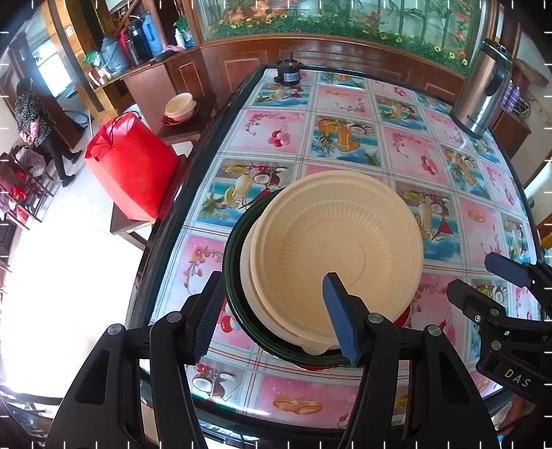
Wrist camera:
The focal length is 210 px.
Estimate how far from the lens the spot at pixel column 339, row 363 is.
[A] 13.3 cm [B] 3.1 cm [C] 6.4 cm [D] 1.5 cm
[A] 13.3 cm
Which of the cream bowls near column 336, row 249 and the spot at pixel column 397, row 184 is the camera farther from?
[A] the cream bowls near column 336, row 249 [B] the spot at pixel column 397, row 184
[B] the spot at pixel column 397, row 184
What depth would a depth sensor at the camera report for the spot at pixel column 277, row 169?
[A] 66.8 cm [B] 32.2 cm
[B] 32.2 cm
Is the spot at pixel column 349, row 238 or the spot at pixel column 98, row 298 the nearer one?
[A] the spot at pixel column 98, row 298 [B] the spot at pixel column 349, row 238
[B] the spot at pixel column 349, row 238
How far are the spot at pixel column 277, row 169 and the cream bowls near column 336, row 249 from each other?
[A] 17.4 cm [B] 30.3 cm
[A] 17.4 cm
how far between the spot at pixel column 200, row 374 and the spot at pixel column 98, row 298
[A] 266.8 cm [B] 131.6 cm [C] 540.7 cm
[B] 131.6 cm
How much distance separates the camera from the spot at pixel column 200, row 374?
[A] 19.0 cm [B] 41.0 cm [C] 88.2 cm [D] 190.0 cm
[A] 19.0 cm
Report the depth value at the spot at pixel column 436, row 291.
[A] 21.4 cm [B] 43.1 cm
[A] 21.4 cm
